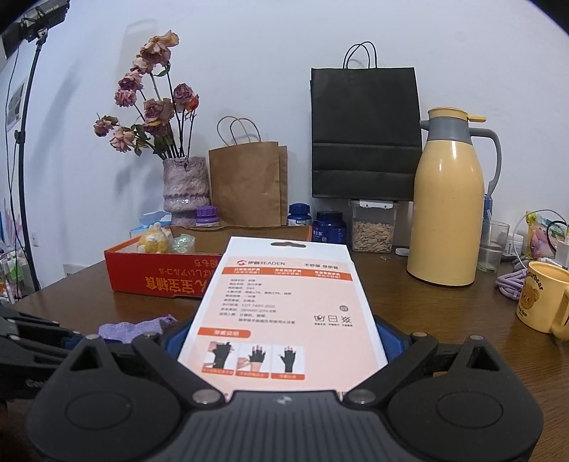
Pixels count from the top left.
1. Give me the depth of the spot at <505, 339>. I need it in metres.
It's roughly 0.225 m from the lens.
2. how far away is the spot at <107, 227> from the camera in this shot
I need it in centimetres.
Approximately 87.6 cm.
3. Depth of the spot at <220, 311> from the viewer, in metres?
It's about 0.121 m away.
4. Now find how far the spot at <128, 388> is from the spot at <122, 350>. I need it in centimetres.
The distance is about 2.9 cm.
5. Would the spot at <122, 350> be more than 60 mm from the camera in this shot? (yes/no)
Yes
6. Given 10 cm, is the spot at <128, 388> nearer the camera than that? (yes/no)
Yes
